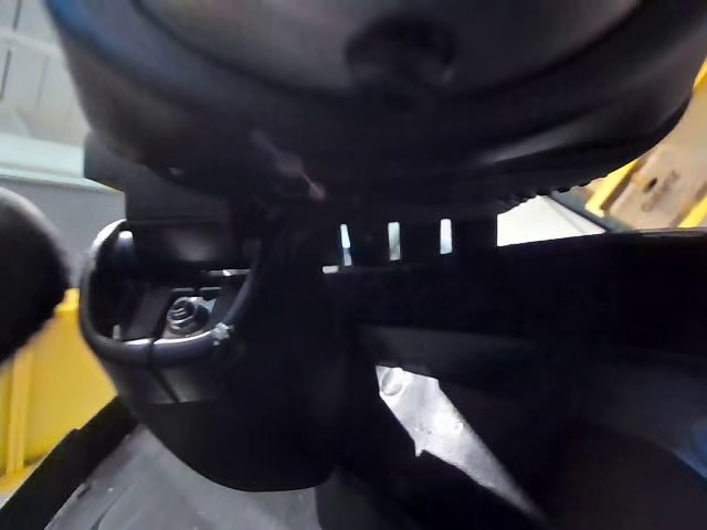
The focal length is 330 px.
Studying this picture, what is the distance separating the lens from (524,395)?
76 millimetres

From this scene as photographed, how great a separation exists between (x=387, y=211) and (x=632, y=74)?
38 mm

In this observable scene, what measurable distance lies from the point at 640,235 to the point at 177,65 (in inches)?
3.53

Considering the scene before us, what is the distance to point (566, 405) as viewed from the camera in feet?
0.246

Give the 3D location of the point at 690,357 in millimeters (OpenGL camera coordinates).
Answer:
(92, -24, -91)

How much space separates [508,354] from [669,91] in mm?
57

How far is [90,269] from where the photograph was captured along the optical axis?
1.96 inches

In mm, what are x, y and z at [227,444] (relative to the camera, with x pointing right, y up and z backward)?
(-30, -39, -74)

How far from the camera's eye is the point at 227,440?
2.93 inches

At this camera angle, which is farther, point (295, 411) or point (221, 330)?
point (295, 411)

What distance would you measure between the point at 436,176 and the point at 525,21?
2.2cm

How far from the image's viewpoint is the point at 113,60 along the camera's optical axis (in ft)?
0.148

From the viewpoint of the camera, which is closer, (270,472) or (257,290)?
(257,290)

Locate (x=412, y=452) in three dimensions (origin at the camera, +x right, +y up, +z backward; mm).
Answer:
(14, -49, -89)

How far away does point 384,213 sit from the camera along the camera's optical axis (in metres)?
0.062

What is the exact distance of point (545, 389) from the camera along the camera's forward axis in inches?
2.99

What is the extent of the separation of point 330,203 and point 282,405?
0.163ft

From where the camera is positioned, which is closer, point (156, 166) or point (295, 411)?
point (156, 166)

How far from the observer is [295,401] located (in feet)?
0.264

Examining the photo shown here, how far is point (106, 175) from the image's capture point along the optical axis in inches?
2.47
